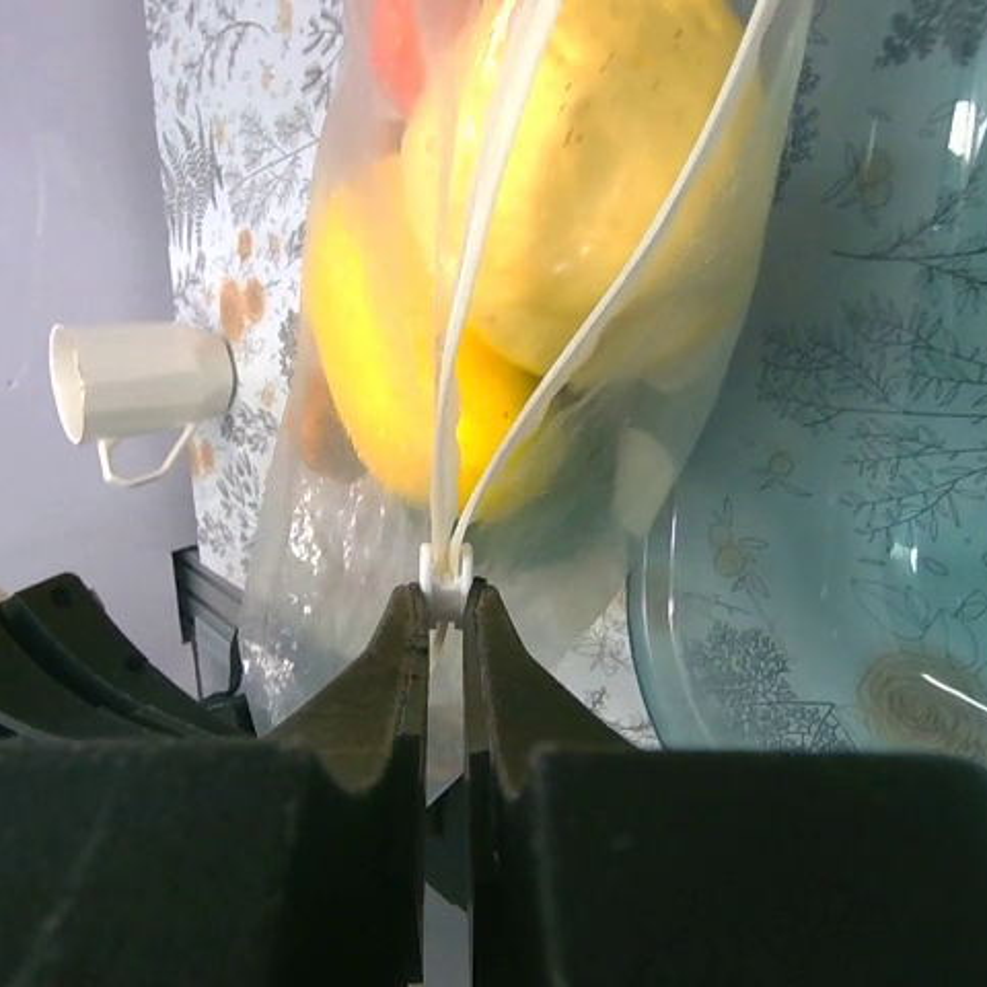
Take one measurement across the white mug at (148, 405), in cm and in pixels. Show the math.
Actual span ≈ 11.9 cm
Edges: (56, 405), (229, 405)
Span in the image = 229 − 56 = 173 px
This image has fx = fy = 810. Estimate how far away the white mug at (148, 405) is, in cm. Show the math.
Depth = focal length × actual span ÷ span in the image = 810 × 11.9 ÷ 173 = 55.7 cm
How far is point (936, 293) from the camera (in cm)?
22.5
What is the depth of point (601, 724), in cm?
8.6
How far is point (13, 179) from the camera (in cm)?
62.5
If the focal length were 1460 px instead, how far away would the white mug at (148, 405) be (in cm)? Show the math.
Depth = focal length × actual span ÷ span in the image = 1460 × 11.9 ÷ 173 = 100.4 cm
